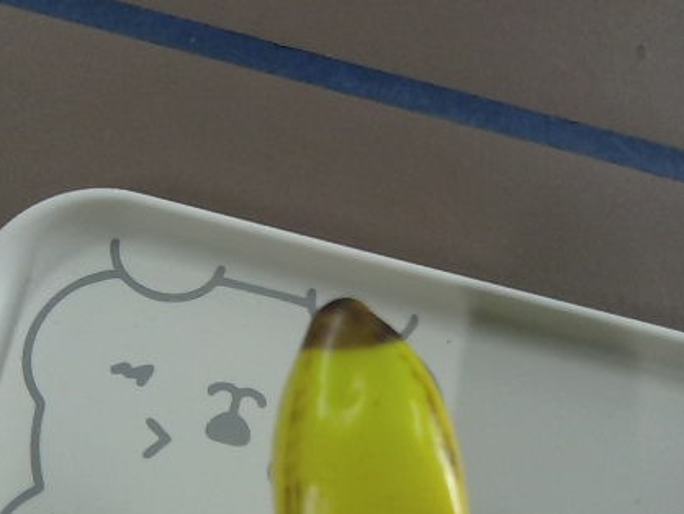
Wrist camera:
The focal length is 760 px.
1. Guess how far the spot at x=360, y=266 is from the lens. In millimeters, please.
That's 205 millimeters.
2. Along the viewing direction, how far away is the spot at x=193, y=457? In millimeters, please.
196 millimeters or so.
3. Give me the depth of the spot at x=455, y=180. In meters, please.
I'd estimate 0.220 meters.
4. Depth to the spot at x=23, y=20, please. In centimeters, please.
The camera is 21.4 centimeters from the spot at x=23, y=20.
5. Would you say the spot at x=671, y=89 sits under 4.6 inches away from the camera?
No.
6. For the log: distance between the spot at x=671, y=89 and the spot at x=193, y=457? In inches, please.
Roughly 6.9 inches in a straight line.
